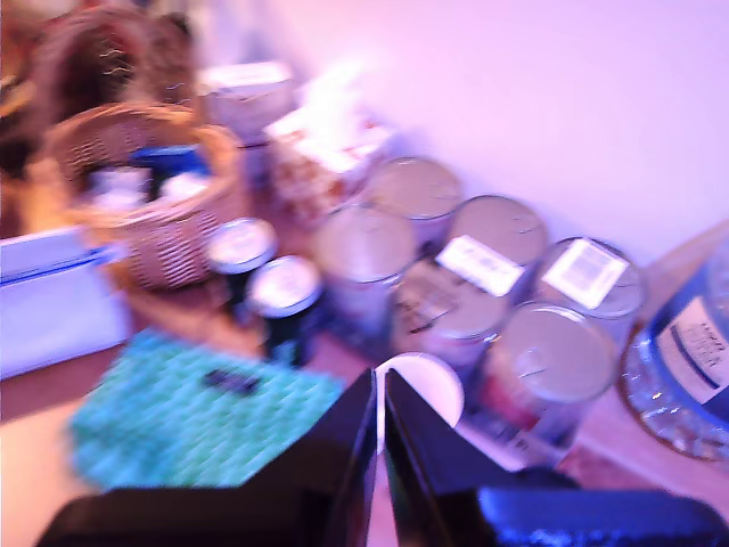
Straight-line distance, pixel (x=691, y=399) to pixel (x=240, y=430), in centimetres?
40.4 centimetres
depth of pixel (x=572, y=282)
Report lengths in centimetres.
49.2 centimetres
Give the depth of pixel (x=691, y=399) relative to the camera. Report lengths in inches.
18.2 inches
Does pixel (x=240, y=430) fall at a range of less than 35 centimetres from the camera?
no
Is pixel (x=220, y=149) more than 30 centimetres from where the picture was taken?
yes
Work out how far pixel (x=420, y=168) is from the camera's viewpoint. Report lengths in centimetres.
57.3 centimetres
